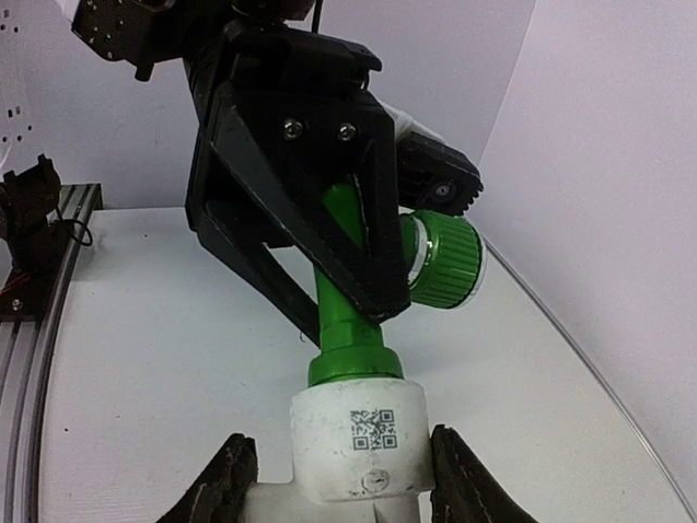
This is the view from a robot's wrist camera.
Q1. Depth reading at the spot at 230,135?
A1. around 4.3 inches

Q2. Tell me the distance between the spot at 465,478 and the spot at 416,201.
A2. around 5.8 inches

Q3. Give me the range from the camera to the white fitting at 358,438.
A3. around 3.1 inches

